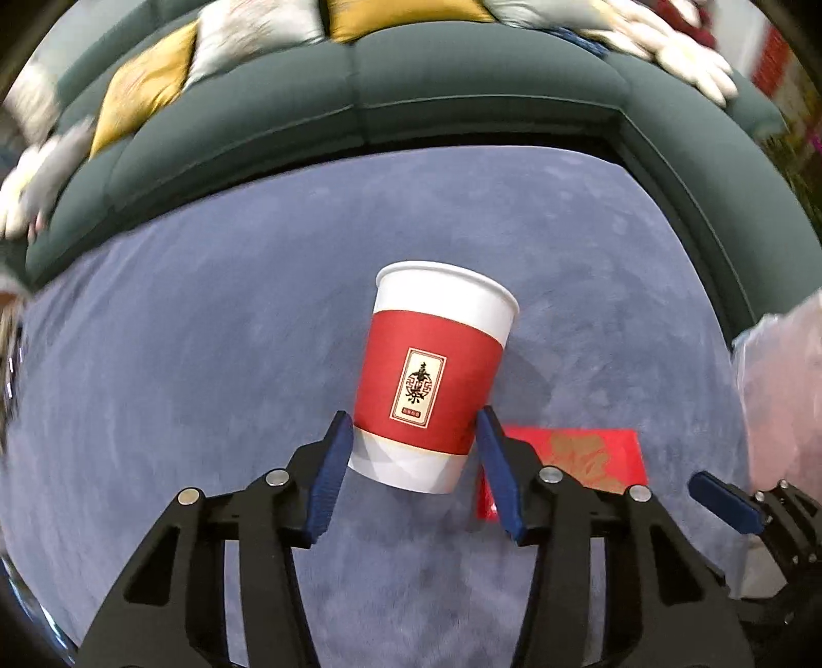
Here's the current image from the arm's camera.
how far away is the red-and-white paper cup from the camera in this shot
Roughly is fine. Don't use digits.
Five inches.

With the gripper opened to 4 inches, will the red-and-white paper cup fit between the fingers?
Yep.

